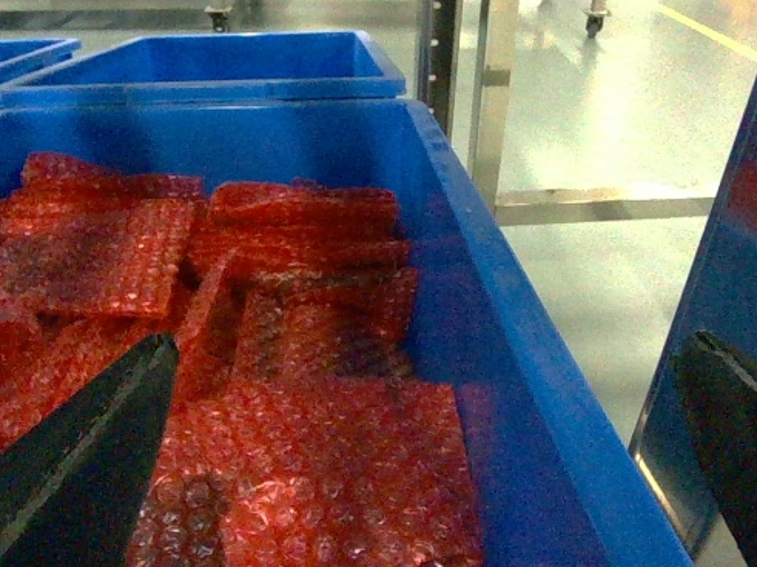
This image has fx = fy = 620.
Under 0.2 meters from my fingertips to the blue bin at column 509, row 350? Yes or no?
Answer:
yes
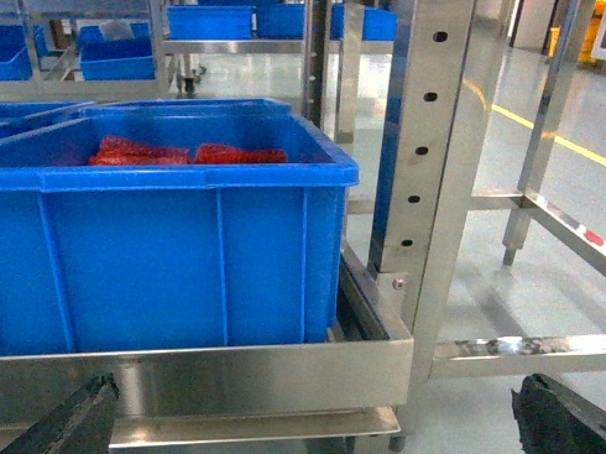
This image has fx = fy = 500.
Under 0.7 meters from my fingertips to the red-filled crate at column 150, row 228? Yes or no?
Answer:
yes
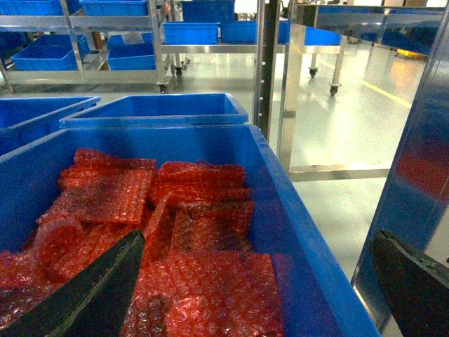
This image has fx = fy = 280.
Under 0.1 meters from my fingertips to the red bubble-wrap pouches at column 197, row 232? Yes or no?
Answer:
no
